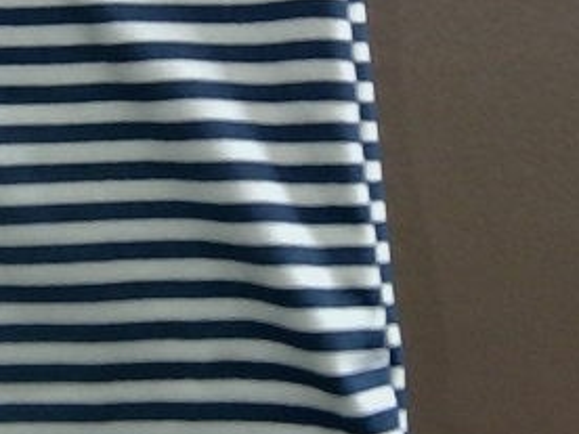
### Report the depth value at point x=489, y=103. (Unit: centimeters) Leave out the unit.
15.8

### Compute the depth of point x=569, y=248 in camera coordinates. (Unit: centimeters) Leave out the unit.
15.9

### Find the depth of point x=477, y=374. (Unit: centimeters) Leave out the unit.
16.0

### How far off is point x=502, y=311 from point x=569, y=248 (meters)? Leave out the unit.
0.015

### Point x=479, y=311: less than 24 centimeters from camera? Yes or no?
Yes

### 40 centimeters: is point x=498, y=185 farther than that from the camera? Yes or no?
No

